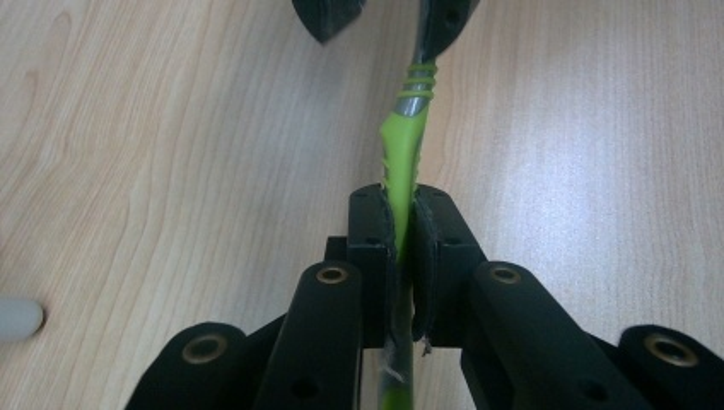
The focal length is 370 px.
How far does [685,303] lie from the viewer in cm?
13.1

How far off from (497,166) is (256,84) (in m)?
0.123

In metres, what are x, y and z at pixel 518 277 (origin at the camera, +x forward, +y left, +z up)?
(0.070, -0.030, -0.014)

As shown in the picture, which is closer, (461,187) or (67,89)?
(461,187)

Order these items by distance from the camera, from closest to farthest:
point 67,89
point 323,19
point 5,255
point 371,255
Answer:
point 371,255, point 323,19, point 5,255, point 67,89

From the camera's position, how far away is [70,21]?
22.0cm

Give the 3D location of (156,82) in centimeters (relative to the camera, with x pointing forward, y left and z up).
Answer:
(19.6, 11.0, 6.5)

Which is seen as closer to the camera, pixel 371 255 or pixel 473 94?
pixel 371 255

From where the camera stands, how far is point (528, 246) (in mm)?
144

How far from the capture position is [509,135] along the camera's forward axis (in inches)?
6.24

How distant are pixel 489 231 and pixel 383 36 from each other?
10.9 cm

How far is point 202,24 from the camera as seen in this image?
0.204m

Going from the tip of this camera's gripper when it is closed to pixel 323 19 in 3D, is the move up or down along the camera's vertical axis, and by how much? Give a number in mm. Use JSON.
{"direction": "up", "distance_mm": 61}

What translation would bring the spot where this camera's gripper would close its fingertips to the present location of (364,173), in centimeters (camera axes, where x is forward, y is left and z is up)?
(5.0, 0.8, 2.1)

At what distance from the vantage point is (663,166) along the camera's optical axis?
0.477 ft

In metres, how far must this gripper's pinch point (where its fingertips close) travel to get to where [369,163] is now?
0.057

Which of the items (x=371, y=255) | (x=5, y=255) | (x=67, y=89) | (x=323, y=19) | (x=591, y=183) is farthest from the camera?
(x=67, y=89)

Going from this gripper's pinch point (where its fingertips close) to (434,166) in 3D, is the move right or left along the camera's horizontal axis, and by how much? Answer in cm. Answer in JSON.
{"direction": "right", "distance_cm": 2.1}

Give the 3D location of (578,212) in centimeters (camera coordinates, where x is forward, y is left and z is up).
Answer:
(14.5, -8.5, -0.3)

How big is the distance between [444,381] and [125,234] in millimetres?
153

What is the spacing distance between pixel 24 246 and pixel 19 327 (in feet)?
0.149

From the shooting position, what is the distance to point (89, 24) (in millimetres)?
217

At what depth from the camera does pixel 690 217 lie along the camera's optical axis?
5.45 inches

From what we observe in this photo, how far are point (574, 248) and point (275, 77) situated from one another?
155mm

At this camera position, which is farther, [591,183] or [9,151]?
[9,151]

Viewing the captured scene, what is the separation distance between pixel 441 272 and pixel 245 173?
12.3cm

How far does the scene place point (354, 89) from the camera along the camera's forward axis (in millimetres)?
177
